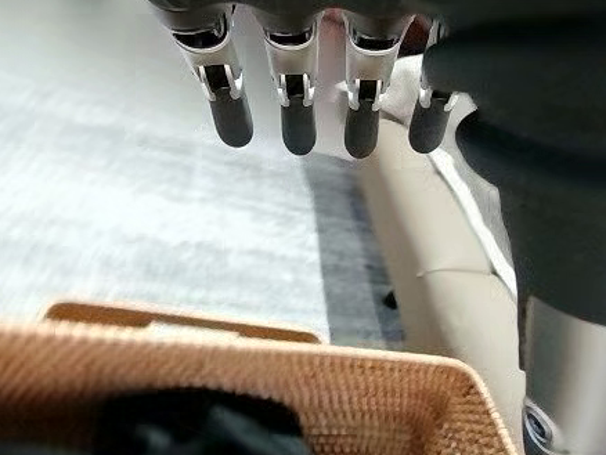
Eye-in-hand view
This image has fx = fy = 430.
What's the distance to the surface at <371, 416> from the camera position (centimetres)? 35 cm.
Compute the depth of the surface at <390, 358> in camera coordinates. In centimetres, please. 33 cm.
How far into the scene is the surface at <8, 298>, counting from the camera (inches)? 21 in.
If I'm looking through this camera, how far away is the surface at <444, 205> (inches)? 22 in.
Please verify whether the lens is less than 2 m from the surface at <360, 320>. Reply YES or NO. YES.
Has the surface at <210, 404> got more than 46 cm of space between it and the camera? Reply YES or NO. NO.
